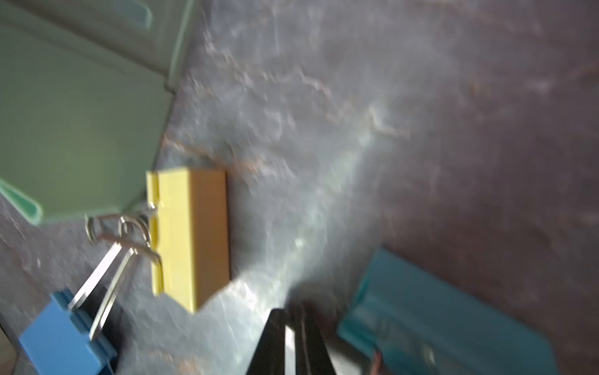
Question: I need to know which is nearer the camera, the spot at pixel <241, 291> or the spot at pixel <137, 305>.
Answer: That's the spot at pixel <241, 291>.

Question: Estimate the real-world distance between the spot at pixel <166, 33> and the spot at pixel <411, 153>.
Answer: About 0.123 meters, straight-line.

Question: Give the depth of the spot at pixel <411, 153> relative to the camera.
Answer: About 0.084 meters.

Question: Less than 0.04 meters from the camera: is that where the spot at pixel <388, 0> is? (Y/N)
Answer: N

